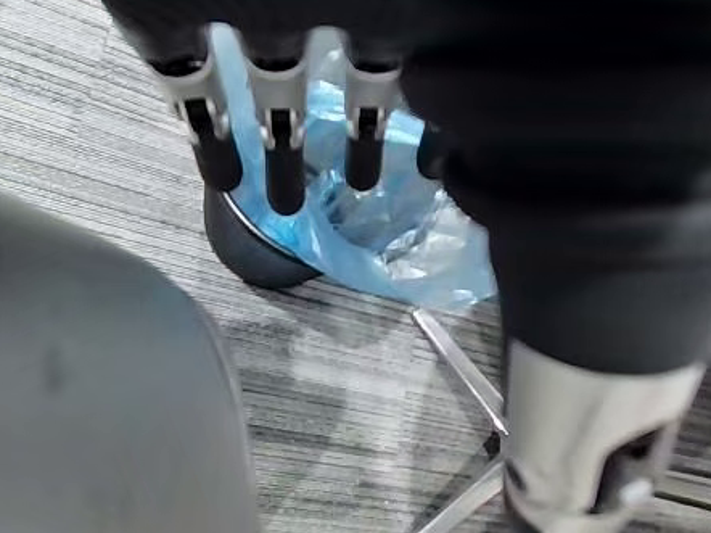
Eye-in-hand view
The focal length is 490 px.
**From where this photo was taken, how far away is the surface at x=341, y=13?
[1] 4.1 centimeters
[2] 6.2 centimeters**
[2] 6.2 centimeters

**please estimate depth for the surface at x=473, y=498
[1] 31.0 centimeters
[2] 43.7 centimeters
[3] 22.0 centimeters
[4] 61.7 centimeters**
[4] 61.7 centimeters

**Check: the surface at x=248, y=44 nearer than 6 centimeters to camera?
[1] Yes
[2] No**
[2] No

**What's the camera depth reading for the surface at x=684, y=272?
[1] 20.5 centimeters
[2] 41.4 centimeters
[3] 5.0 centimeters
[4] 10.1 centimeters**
[3] 5.0 centimeters

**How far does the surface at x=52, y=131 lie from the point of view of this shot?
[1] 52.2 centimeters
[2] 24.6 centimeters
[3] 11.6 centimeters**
[1] 52.2 centimeters

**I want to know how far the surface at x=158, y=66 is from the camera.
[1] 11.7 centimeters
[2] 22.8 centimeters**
[1] 11.7 centimeters

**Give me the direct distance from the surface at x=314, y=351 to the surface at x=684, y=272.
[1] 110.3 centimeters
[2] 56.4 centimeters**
[2] 56.4 centimeters

